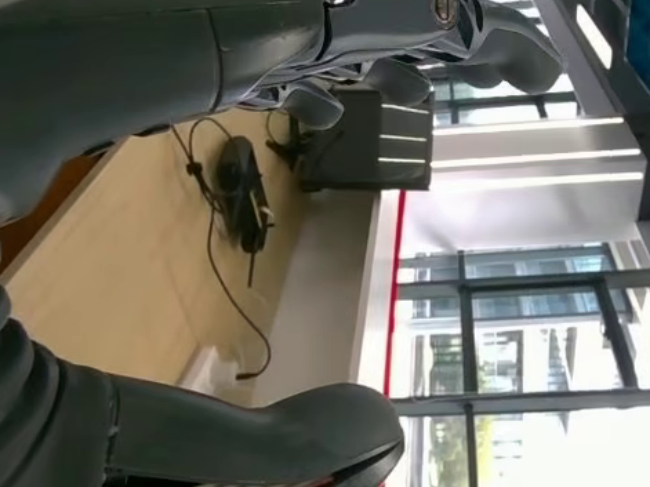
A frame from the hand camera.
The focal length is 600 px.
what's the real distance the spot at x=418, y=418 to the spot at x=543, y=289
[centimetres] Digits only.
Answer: 136
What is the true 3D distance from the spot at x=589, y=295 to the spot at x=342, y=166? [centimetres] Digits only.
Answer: 345
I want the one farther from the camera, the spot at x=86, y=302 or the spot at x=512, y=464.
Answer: spot at x=512, y=464
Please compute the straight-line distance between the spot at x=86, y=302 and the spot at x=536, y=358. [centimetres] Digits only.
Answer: 376
